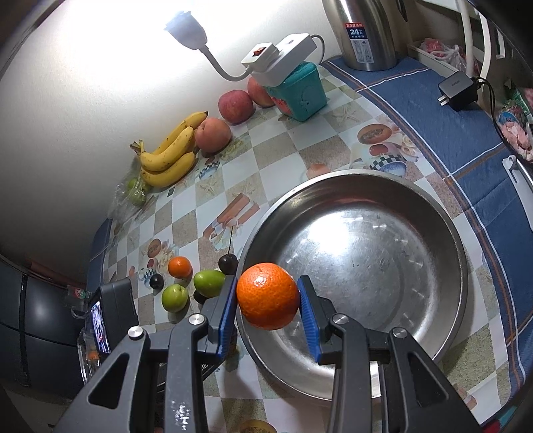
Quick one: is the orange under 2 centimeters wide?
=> no
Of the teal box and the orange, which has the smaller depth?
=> That's the orange.
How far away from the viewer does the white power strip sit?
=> Roughly 21 centimeters.
